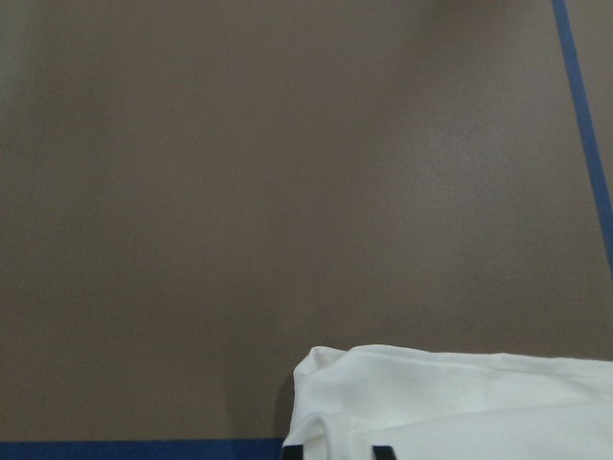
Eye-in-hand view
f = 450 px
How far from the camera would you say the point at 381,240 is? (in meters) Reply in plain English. The camera is 0.255 m from the point at 381,240.
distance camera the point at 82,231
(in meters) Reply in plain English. Its depth is about 0.246 m.
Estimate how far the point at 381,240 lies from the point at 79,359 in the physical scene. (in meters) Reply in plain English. About 0.172 m apart.
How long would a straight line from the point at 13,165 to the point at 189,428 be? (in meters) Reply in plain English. Estimated: 0.178 m.
